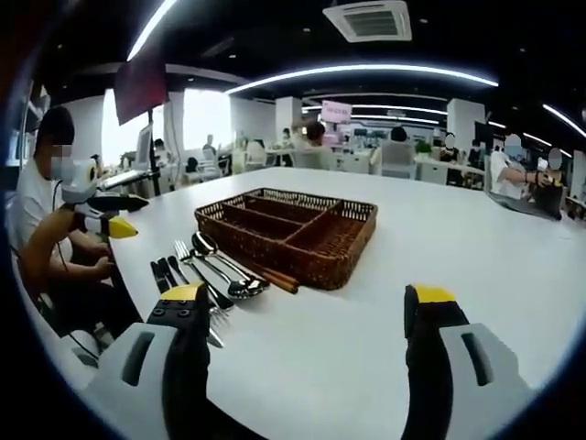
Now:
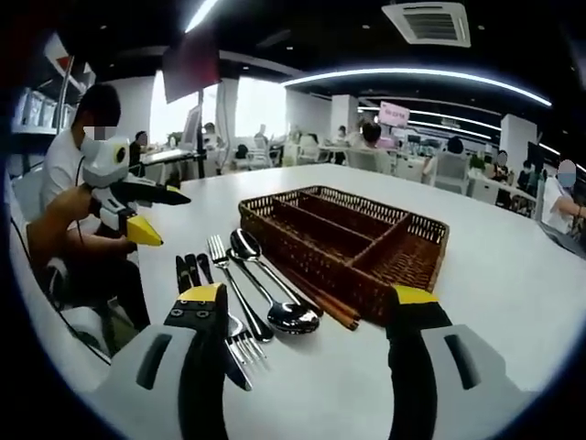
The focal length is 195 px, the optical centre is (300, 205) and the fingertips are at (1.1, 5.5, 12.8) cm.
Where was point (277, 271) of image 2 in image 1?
[231, 259]
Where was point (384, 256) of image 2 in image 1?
[320, 238]
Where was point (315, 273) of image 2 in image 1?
[260, 256]
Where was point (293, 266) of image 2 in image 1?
[244, 254]
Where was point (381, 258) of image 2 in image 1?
[317, 239]
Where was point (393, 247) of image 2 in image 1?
[328, 230]
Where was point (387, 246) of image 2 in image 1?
[322, 229]
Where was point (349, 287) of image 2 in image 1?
[287, 262]
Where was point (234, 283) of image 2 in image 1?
[200, 273]
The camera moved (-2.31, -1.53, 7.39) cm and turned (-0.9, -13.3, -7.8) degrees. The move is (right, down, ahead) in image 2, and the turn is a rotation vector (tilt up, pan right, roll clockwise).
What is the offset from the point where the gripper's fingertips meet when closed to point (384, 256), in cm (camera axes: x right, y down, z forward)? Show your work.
In image 1: (320, 238)
Lens distortion: too large to triangulate
Estimated depth ≈ 29.3 cm
Right of the camera ≈ 13.7 cm
Down from the camera ≈ 8.4 cm
From the fingertips = (right, down, depth) - fingertips = (13.7, 8.4, 29.3) - (1.1, 5.5, 12.8) = (12.6, 2.9, 16.5) cm
Between the fingers? no
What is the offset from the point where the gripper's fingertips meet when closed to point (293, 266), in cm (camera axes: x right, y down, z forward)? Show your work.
In image 1: (244, 254)
Lens distortion: small
Corrected for the turn = (244, 254) rotated by (0.9, 13.3, 7.8) degrees = (285, 244)
Parallax in y = 244 - 266 = -22 px
Pixels from centre = 244 - 205 = 39 px
Depth = (focal length * move down - pixels from centre * move ahead) / parallax = (195 * (-1.53) - 39 * 7.39) / (-22) = (-298.35 - 288.21) / (-22) = -586.56 / (-22) = 26.7 cm
Right of the camera ≈ -1.1 cm
Down from the camera ≈ 8.7 cm
From the fingertips = (right, down, depth) - fingertips = (-1.1, 8.7, 26.7) - (1.1, 5.5, 12.8) = (-2.2, 3.2, 13.9) cm
Between the fingers? no
